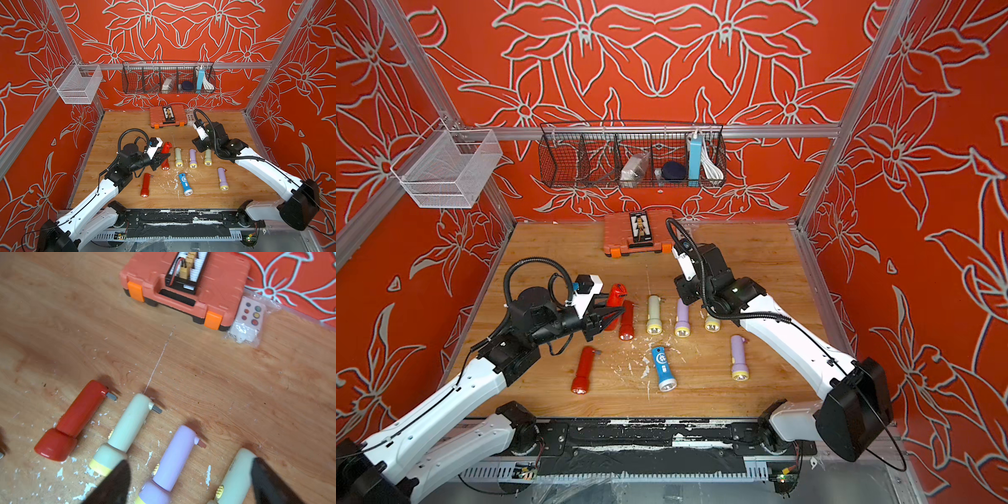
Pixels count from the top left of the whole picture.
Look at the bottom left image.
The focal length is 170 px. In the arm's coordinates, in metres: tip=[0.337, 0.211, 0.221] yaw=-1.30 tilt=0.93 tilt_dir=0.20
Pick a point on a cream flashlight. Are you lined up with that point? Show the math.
Cream flashlight: at (235, 479)
Spot straight below the gripper: (180, 463)
Gap right in the picture ≈ 0.084 m
Gap up in the picture ≈ -0.019 m
Picture right, in the arm's axes = (cos(yaw), sin(yaw)) = (cos(-1.30), sin(-1.30)) = (0.267, -0.964)
Picture up, in the arm's axes = (-sin(yaw), cos(yaw)) = (0.964, 0.267)
Move = gap right × picture right + gap up × picture up = 0.084 × (0.267, -0.964) + (-0.019) × (0.964, 0.267) = (0.004, -0.086) m
Goal = tip + move = (0.337, 0.211) + (0.004, -0.086) = (0.341, 0.125) m
Distance to move = √(0.004² + (-0.086)²) = 0.086 m
Lined up (within 0.02 m)? 0.086 ≥ 0.02, so no
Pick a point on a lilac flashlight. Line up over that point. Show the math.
Lilac flashlight: at (172, 466)
Spot straight below the gripper: (180, 463)
Gap right in the picture ≈ -0.012 m
Gap up in the picture ≈ -0.004 m
Picture right, in the arm's axes = (cos(yaw), sin(yaw)) = (cos(-1.30), sin(-1.30)) = (0.267, -0.964)
Picture up, in the arm's axes = (-sin(yaw), cos(yaw)) = (0.964, 0.267)
Move = gap right × picture right + gap up × picture up = -0.012 × (0.267, -0.964) + (-0.004) × (0.964, 0.267) = (-0.007, 0.011) m
Goal = tip + move = (0.337, 0.211) + (-0.007, 0.011) = (0.330, 0.222) m
Distance to move = √((-0.007)² + 0.011²) = 0.013 m
Already lined up (within 0.02 m)? 0.013 < 0.02, so yes
